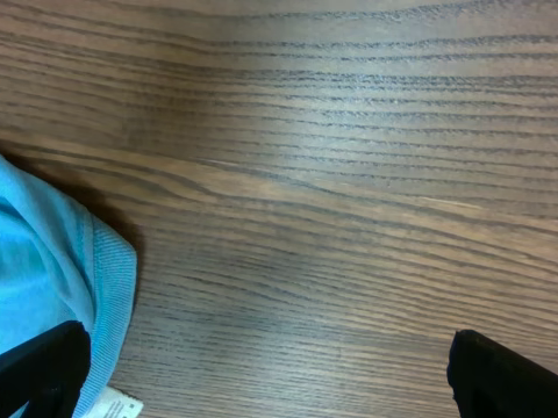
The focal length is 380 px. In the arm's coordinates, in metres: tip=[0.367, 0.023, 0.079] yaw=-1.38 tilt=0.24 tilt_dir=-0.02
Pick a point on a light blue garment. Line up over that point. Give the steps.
Light blue garment: pixel (16, 266)
Going straight down, the gripper lands at: (260, 240)
Offset right in the picture ≈ -0.111 m
Offset up in the picture ≈ -0.009 m
Picture right, in the arm's axes = (cos(yaw), sin(yaw)) = (cos(-1.38), sin(-1.38)) = (0.190, -0.982)
Picture up, in the arm's axes = (-sin(yaw), cos(yaw)) = (0.982, 0.190)
Move = offset right × picture right + offset up × picture up = -0.111 × (0.190, -0.982) + (-0.009) × (0.982, 0.190) = (-0.030, 0.107) m
Goal = tip + move = (0.367, 0.023) + (-0.030, 0.107) = (0.337, 0.130) m
Distance to move = √((-0.030)² + 0.107²) = 0.111 m
Lined up before the move (within 0.02 m)? 0.111 ≥ 0.02, so no
